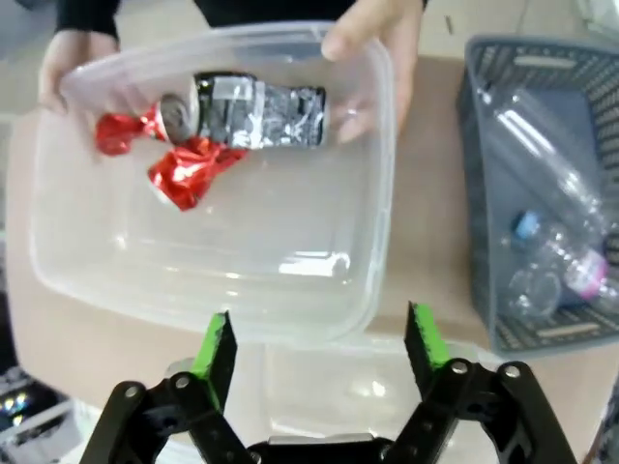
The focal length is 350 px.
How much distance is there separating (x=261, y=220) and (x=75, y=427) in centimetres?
235.3

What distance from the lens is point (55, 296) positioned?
55.4 cm

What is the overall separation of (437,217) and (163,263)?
1.121 ft

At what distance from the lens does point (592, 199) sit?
35.4cm

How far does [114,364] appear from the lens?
20.58 inches

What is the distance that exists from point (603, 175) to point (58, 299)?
0.925 m

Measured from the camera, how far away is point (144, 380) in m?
0.508

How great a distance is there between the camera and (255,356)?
1.514ft

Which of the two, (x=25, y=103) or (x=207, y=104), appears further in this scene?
(x=25, y=103)

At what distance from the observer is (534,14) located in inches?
43.22

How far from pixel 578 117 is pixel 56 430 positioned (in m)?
2.965

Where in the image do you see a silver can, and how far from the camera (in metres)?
[261, 102], 0.260 metres

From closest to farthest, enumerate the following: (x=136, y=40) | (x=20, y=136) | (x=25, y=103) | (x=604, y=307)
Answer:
1. (x=604, y=307)
2. (x=20, y=136)
3. (x=136, y=40)
4. (x=25, y=103)

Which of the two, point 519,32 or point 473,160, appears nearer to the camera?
point 473,160

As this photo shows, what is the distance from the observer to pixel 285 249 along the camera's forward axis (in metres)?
0.397

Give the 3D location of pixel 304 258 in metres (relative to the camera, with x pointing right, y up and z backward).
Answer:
(-0.007, -0.022, -0.392)

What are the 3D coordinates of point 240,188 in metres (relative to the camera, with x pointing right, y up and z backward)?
(-0.082, 0.059, -0.407)

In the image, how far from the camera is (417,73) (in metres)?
0.398
